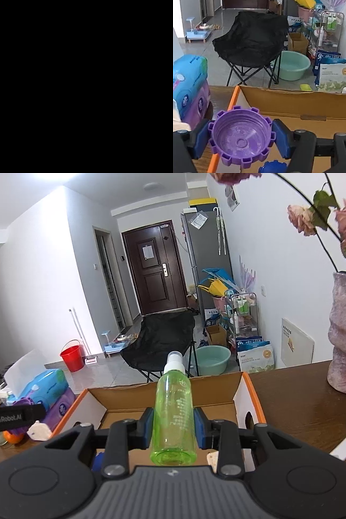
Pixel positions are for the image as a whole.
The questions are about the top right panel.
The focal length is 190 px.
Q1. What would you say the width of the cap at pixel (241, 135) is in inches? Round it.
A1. 2 inches

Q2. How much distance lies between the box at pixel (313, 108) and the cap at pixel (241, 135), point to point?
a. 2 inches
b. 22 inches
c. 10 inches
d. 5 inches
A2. c. 10 inches

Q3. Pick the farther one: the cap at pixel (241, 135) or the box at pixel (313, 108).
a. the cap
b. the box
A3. b. the box

